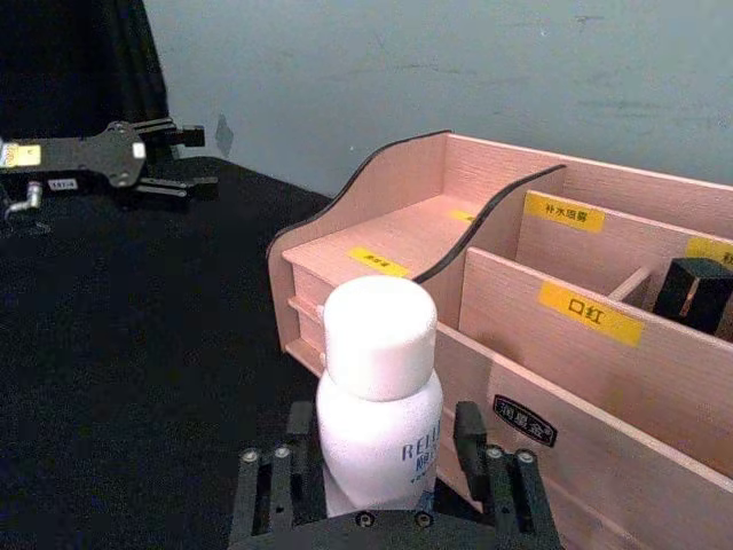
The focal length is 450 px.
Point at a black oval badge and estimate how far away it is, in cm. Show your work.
Pixel: (525, 419)
Edges: (494, 399), (554, 440)
Apparent size = √((554 − 494)² + (440 − 399)²) = 73 px
True size ≈ 2.9 cm
Distance from the camera = focal length × true size ÷ apparent size = 450 × 2.9 ÷ 73 = 17.9 cm
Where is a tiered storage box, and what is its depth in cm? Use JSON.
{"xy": [641, 395], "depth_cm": 21.1}
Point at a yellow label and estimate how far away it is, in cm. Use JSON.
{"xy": [566, 212], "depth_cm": 27.1}
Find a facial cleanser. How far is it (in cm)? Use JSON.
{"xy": [378, 431], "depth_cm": 13.9}
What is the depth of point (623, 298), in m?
0.223
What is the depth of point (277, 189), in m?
0.686
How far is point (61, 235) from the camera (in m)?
0.558
